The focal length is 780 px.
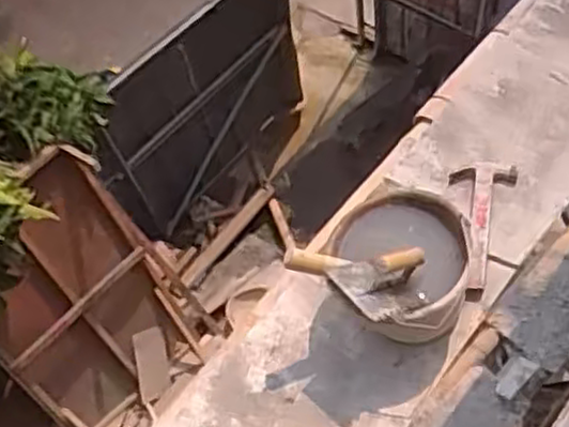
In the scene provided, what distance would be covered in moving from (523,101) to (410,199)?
1.403ft

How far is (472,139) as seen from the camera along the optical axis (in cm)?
150.1

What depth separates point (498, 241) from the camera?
1328 mm

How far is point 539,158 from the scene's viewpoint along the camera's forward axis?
4.684ft

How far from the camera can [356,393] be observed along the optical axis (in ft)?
4.029

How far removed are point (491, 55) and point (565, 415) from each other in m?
1.004

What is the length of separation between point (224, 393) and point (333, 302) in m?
0.234

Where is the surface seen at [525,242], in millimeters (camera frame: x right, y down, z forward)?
(412, 48, 1297)

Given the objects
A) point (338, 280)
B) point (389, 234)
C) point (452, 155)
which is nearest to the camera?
point (338, 280)

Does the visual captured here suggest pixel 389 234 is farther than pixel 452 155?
No

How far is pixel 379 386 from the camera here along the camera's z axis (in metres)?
1.221

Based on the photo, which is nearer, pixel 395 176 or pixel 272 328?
pixel 272 328

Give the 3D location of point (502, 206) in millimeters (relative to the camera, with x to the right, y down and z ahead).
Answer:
(389, -14, 1364)

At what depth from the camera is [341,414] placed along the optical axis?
1221 mm

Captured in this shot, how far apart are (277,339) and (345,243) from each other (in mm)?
202

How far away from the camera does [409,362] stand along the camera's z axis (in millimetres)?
1240

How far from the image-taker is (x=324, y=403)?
1.241 metres

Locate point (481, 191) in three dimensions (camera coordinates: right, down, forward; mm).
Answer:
(355, -41, 1379)

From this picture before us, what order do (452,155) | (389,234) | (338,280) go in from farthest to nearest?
(452,155)
(389,234)
(338,280)

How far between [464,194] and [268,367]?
1.530 ft

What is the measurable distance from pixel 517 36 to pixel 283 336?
78.2cm

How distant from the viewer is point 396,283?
3.867ft

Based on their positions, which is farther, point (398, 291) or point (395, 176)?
point (395, 176)
